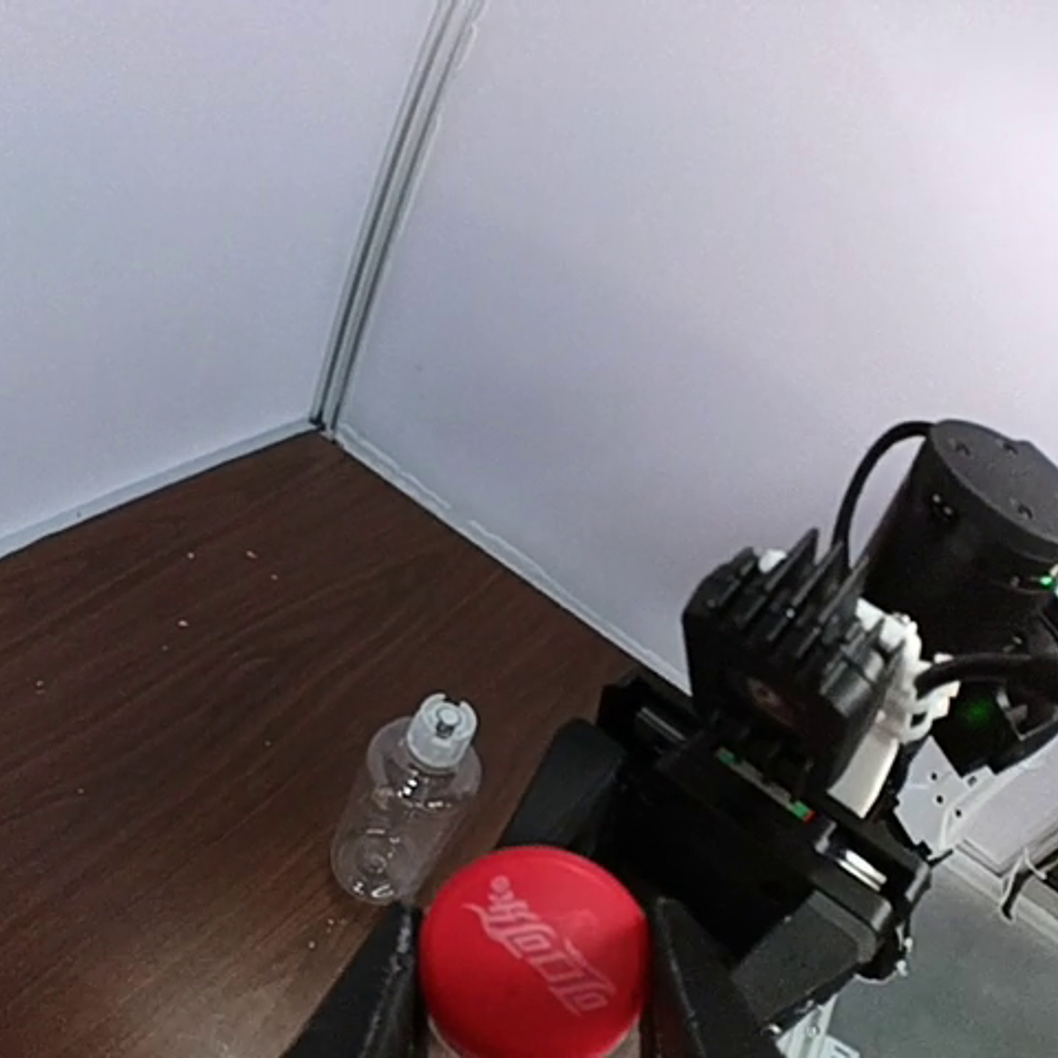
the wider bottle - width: 2.4 inches.
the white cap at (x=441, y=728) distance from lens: 14.9 inches.
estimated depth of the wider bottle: 15.4 inches.
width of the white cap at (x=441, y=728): 1.3 inches.
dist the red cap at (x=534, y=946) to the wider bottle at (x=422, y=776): 12.7 inches.
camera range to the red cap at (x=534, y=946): 3.2 inches.
